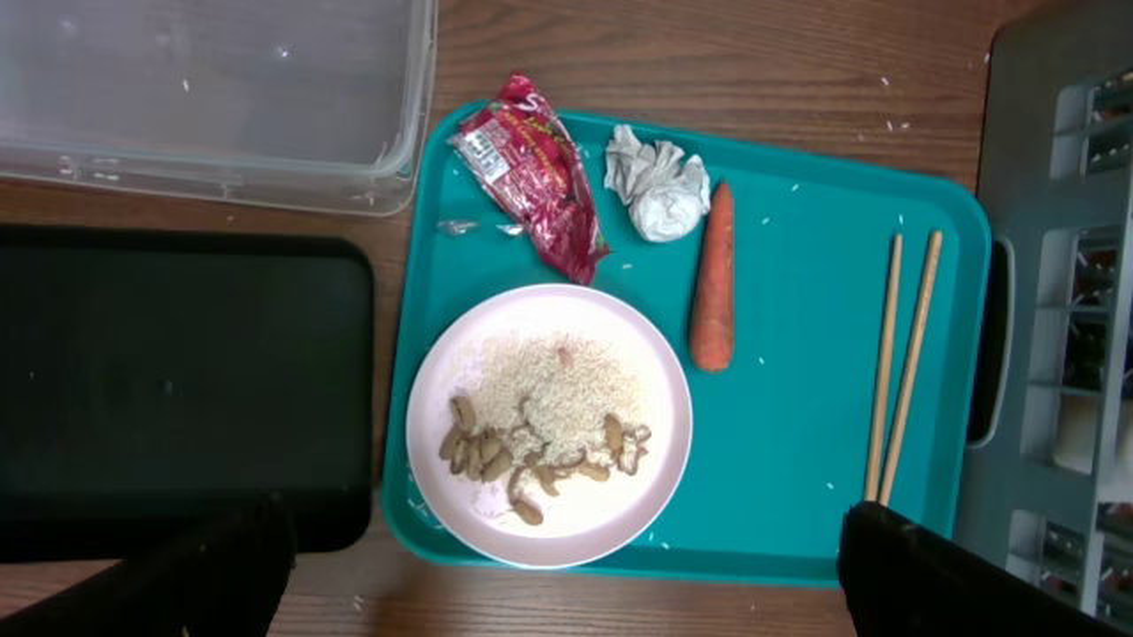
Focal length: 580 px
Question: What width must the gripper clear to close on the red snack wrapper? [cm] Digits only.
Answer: 5.8

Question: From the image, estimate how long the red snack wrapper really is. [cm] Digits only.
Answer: 12.0

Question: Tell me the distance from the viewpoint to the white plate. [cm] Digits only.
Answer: 39.0

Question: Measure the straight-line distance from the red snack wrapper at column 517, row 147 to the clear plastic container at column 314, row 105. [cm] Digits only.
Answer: 13.2

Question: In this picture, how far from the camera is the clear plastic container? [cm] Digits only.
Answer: 36.3

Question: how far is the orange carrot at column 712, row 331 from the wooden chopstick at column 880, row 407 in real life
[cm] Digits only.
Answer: 15.3

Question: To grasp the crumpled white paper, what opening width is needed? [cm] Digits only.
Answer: 7.0

